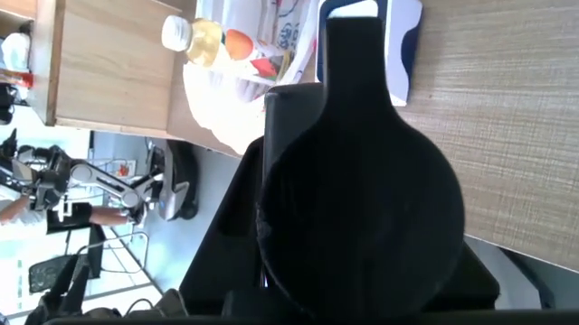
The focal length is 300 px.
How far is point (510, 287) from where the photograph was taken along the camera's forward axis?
2.207ft

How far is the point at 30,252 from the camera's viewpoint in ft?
9.037

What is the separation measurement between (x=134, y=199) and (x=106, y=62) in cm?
151.2

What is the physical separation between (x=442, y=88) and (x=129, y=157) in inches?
142.31

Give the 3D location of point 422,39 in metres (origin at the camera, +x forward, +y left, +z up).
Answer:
(0.313, -0.144, 0.131)

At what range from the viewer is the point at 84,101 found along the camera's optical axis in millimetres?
697

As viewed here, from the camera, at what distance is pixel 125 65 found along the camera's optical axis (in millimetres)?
736

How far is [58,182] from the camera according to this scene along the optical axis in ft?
5.502

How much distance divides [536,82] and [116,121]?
0.823m

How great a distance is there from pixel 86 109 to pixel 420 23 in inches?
29.08

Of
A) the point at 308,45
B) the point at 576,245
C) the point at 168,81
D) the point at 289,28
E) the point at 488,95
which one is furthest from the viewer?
the point at 168,81

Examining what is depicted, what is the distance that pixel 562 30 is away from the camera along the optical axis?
0.233m

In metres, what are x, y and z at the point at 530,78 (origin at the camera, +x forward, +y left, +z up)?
(0.245, -0.203, 0.069)

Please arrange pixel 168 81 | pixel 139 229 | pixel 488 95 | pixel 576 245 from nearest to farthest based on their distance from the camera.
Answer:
pixel 576 245 < pixel 488 95 < pixel 168 81 < pixel 139 229

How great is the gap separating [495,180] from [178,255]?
2516 millimetres

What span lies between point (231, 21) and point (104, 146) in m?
3.952

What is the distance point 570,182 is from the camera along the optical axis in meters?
0.223

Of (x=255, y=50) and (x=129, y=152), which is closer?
(x=255, y=50)

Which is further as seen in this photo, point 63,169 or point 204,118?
point 63,169

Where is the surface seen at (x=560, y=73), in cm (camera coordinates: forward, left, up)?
(23.1, -21.6, 7.0)

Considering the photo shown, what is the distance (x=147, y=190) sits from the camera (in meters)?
2.193

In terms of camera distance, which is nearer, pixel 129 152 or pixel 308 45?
pixel 308 45

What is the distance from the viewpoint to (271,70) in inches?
17.68
